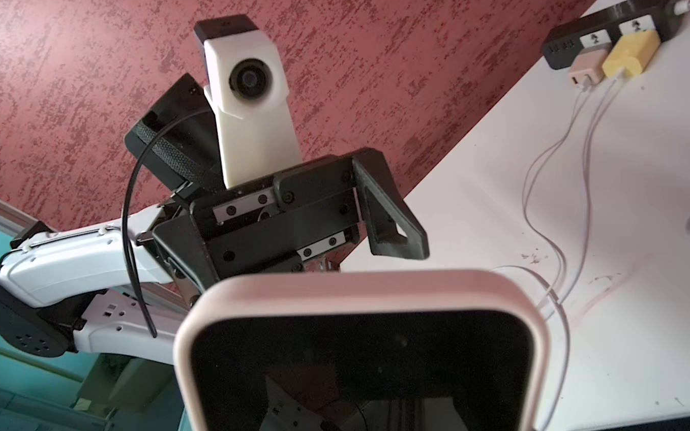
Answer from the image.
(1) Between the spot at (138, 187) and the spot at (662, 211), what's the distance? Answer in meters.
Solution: 0.789
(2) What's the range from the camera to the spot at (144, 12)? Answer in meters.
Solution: 0.564
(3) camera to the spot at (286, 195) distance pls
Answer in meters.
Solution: 0.213
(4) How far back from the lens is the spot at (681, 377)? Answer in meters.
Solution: 0.234
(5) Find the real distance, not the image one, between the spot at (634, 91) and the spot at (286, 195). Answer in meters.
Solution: 0.452
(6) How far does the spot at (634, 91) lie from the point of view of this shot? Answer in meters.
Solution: 0.408
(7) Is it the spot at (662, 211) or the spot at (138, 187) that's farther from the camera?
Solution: spot at (138, 187)
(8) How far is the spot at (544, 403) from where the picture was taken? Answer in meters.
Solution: 0.291
